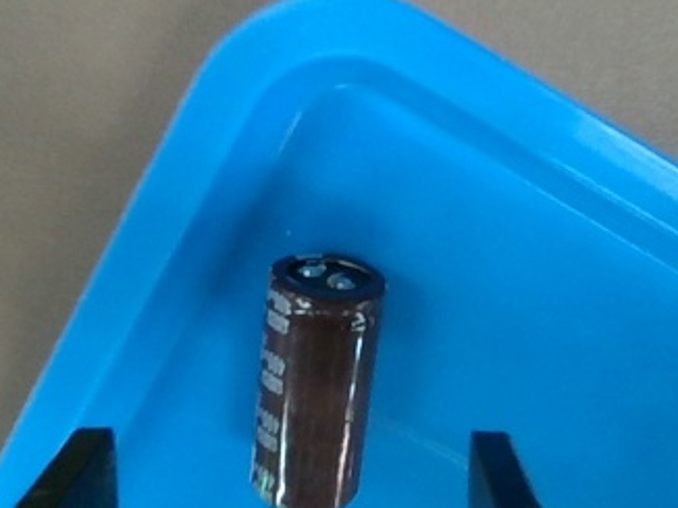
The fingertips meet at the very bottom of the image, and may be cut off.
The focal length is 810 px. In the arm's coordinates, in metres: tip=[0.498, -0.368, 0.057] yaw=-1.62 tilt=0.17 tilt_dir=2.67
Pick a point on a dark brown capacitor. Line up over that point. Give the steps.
Dark brown capacitor: pixel (317, 379)
Going straight down, the gripper lands at: (308, 407)
Gap right in the picture ~ 0.003 m
Gap up in the picture ~ 0.007 m
Picture right, in the arm's axes = (cos(yaw), sin(yaw)) = (cos(-1.62), sin(-1.62)) = (-0.049, -0.999)
Picture up, in the arm's axes = (-sin(yaw), cos(yaw)) = (0.999, -0.049)
Move = gap right * picture right + gap up * picture up = 0.003 * (-0.049, -0.999) + 0.007 * (0.999, -0.049) = (0.007, -0.003) m
Goal = tip + move = (0.498, -0.368) + (0.007, -0.003) = (0.505, -0.371) m
Distance to move = sqrt(0.007**2 + (-0.003)**2) = 0.008 m
Lined up already (within 0.02 m)? 0.008 < 0.02, so yes
